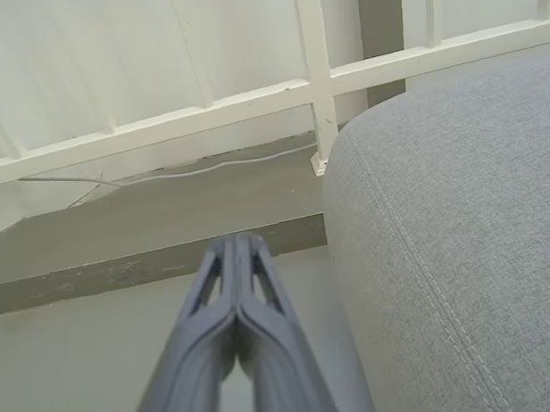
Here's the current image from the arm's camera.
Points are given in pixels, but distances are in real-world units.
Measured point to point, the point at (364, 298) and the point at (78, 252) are 64.4cm apart.
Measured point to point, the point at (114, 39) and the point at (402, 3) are 59.5cm apart.
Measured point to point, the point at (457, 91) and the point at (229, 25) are 62.9cm apart.
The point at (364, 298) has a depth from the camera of 34.7cm.
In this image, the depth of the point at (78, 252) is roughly 80.6cm.
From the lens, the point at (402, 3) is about 89.8cm away.
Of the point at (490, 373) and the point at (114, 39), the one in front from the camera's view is the point at (490, 373).
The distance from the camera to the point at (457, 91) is 42.2cm.
